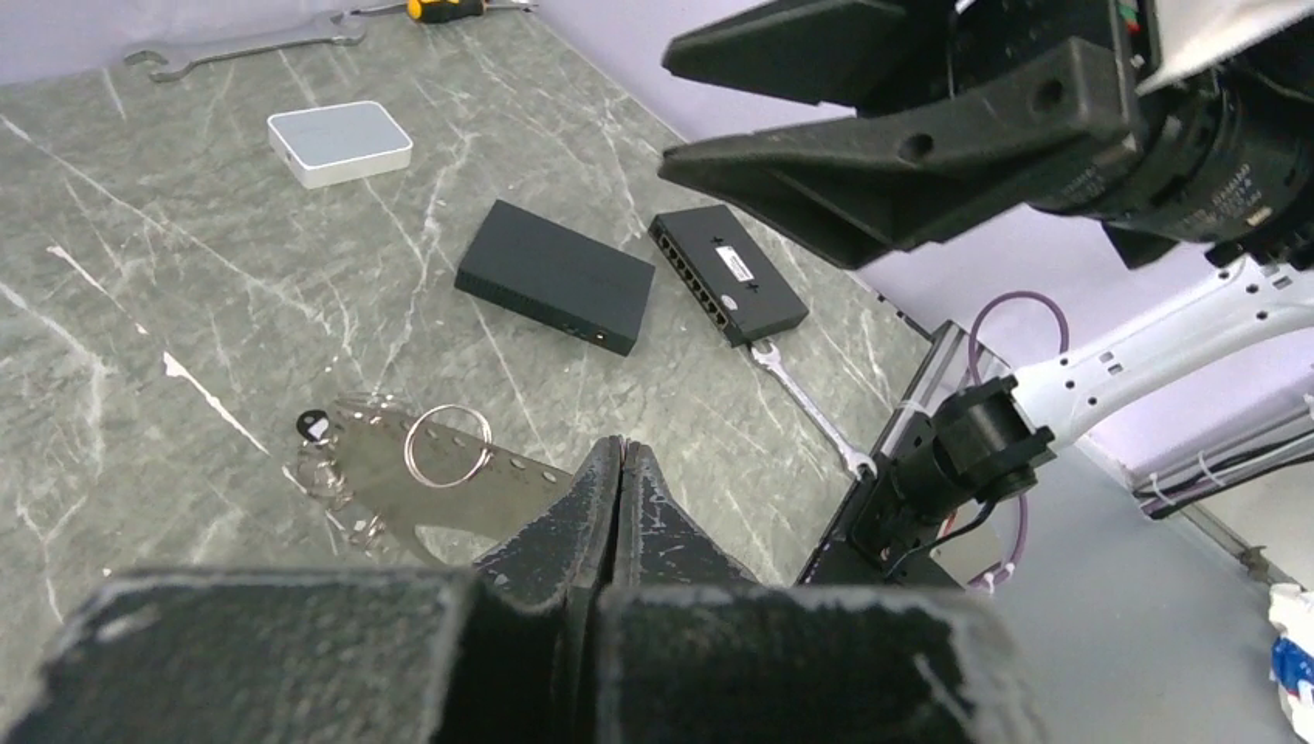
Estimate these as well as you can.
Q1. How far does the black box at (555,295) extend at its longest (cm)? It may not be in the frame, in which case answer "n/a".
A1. 16.0 cm

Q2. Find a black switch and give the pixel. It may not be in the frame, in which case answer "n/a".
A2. (725,295)

